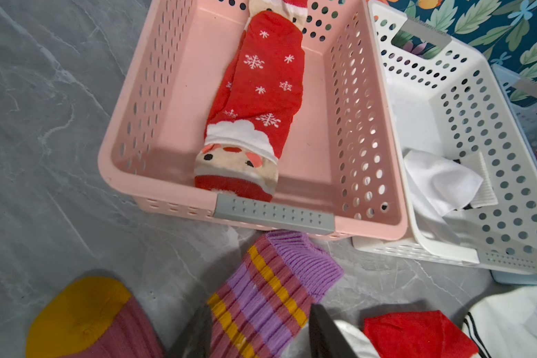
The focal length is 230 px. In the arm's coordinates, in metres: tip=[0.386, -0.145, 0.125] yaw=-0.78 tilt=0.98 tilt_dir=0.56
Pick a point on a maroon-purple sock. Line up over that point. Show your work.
Maroon-purple sock: pixel (267, 300)
Where the gripper would land: (224, 314)
Error right in the picture ≈ 0.038 m
Error up in the picture ≈ 0.010 m
Picture right, in the arm's axes = (cos(yaw), sin(yaw)) = (cos(-0.78), sin(-0.78)) = (0.711, -0.703)
Picture up, in the arm's axes = (-sin(yaw), cos(yaw)) = (0.703, 0.711)
Move = error right * picture right + error up * picture up = 0.038 * (0.711, -0.703) + 0.010 * (0.703, 0.711) = (0.034, -0.020) m
Goal = tip + move = (0.386, -0.145) + (0.034, -0.020) = (0.420, -0.165) m
Length of the move = sqrt(0.034^2 + (-0.020)^2) = 0.039 m
Already lined up (within 0.02 m)? 0.039 >= 0.02, so no
